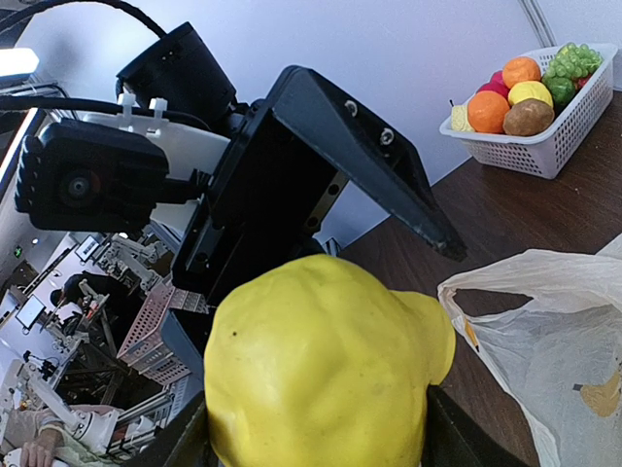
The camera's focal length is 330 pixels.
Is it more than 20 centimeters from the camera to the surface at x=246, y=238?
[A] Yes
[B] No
B
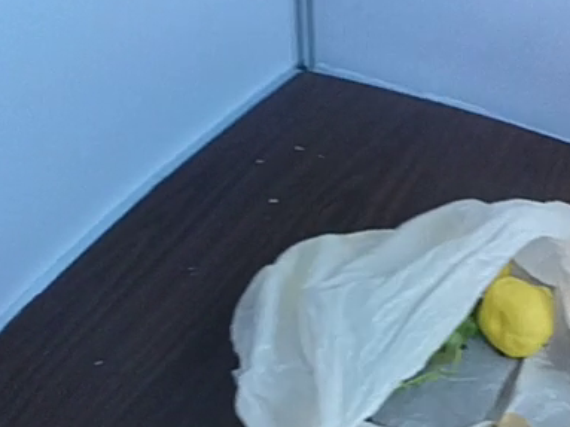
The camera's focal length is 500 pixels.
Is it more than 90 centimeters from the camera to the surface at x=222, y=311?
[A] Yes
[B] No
B
